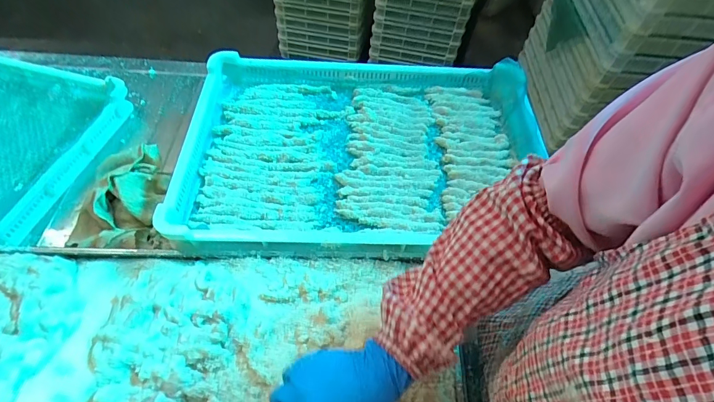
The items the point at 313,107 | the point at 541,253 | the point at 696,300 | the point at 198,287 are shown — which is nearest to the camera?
the point at 696,300

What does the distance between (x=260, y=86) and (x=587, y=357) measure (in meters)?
0.712

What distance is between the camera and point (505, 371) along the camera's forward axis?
366 millimetres

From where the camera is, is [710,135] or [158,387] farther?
[158,387]

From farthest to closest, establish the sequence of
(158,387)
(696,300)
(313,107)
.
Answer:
(313,107), (158,387), (696,300)

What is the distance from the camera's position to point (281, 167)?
0.630 meters

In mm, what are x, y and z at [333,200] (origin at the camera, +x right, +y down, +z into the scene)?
(-36, 0, 600)

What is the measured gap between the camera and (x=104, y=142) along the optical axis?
761mm

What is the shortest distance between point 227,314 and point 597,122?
0.437 meters

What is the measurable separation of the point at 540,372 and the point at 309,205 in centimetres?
38.4

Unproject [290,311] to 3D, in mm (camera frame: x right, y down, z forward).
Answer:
(-84, 139, 486)

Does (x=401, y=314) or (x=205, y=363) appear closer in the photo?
(x=401, y=314)

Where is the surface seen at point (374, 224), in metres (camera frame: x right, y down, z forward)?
(0.026, 0.034, 0.569)

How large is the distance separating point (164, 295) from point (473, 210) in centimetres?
39.0

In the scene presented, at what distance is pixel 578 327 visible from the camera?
26.9 cm

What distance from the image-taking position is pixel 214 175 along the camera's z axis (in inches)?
24.23

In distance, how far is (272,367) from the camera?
1.444 ft

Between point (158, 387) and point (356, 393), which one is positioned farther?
point (158, 387)

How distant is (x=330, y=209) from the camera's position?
58.8 cm

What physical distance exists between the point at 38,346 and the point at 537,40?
3.037 ft

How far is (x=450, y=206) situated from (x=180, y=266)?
401mm

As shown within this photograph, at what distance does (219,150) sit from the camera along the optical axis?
2.148 ft

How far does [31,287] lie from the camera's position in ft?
1.588
